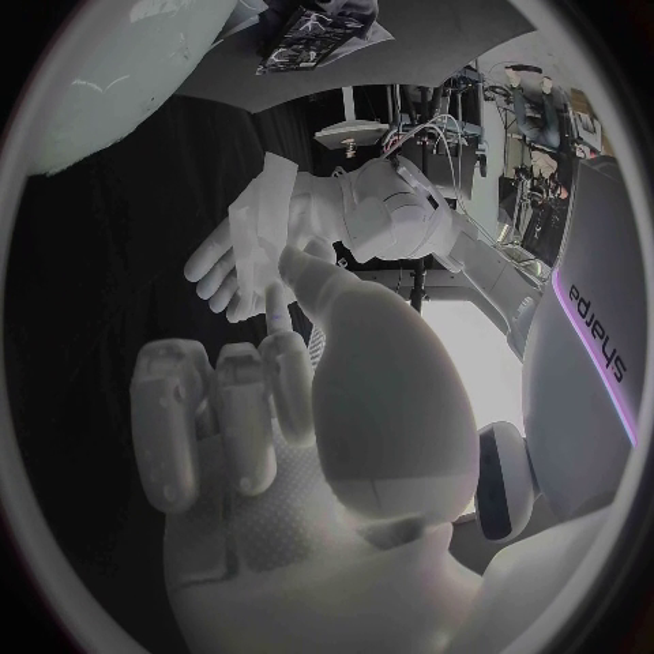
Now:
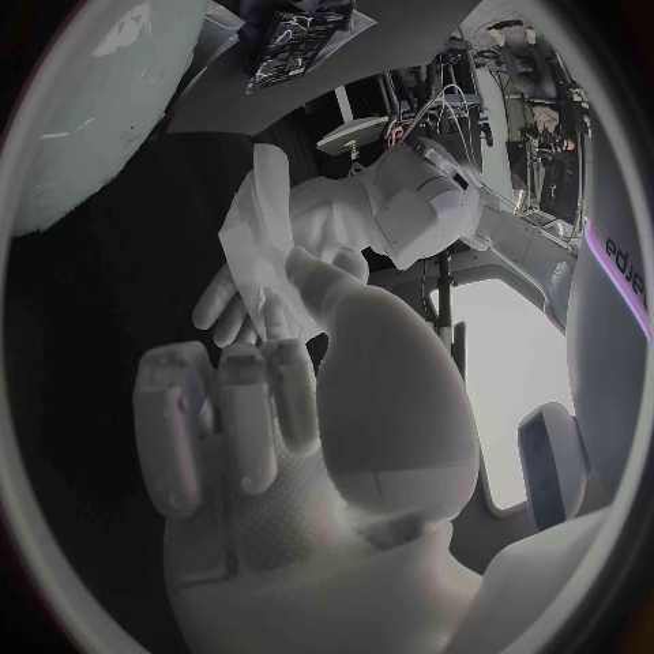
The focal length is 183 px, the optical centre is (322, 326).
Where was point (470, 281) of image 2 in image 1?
[443, 298]
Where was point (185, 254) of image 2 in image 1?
[169, 217]
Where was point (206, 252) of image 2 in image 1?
[189, 219]
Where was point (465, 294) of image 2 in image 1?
[436, 310]
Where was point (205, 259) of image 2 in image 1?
[187, 226]
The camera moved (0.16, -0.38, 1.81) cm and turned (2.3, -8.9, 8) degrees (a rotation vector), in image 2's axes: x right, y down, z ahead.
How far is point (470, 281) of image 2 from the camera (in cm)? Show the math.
Same point in image 1: (443, 298)
Lens distortion: too large to triangulate
Depth by eye ~ 196.8 cm
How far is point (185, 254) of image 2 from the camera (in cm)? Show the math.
Same point in image 1: (169, 217)
Lens distortion: too large to triangulate
Depth by eye ~ 51.8 cm
